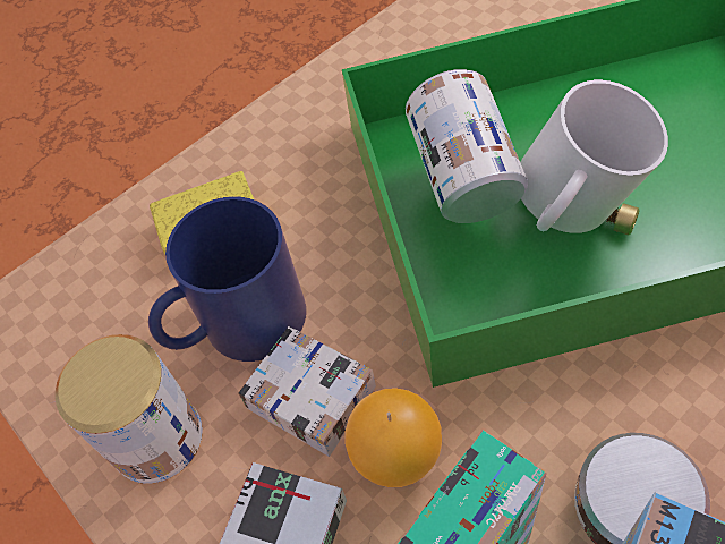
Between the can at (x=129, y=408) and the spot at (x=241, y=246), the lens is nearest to the can at (x=129, y=408).
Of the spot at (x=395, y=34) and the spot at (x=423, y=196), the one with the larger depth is the spot at (x=395, y=34).
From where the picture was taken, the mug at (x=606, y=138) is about 65.9 cm away.
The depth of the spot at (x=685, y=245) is 66.6 cm.
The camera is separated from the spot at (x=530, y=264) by 67.3 cm.
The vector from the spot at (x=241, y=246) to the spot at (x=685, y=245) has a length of 37.8 cm.
